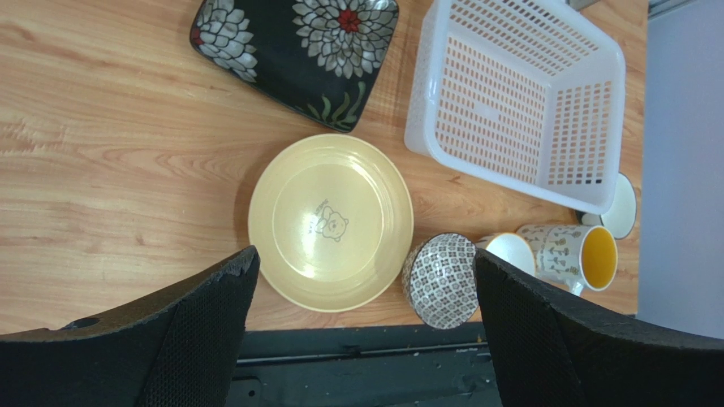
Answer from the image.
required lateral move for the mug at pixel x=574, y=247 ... right
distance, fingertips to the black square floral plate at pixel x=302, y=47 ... 336mm
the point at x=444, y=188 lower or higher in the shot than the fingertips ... higher
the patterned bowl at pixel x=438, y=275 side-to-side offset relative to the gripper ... right 83mm
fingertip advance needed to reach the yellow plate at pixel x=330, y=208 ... 197mm
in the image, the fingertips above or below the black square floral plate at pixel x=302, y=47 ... below
